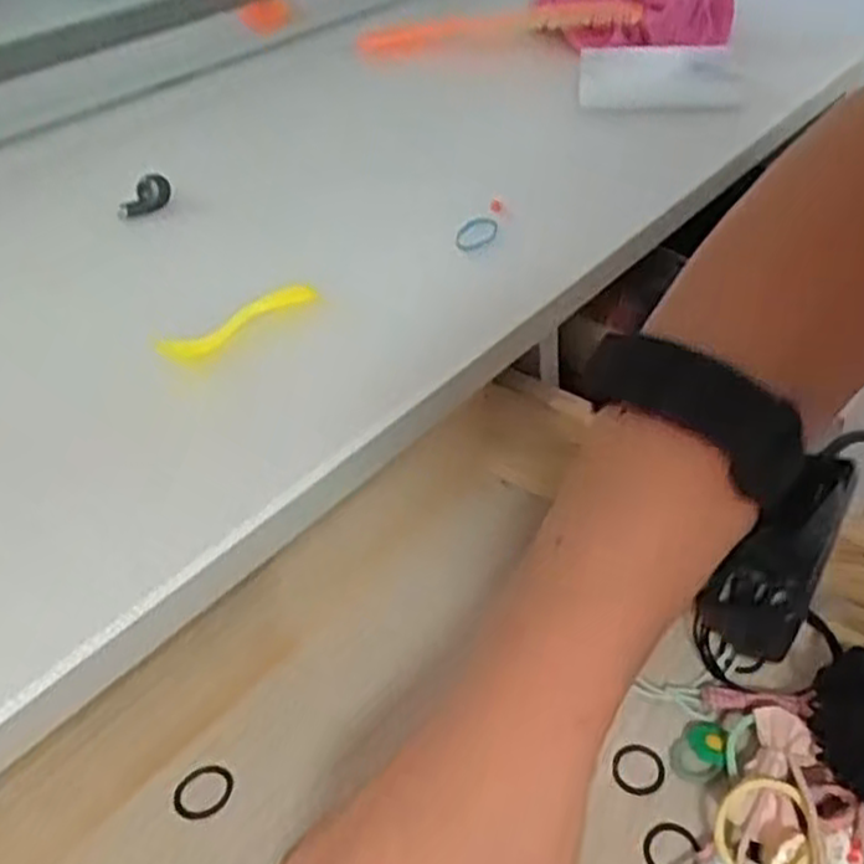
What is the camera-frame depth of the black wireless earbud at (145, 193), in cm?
47.1
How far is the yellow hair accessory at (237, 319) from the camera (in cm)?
38.3
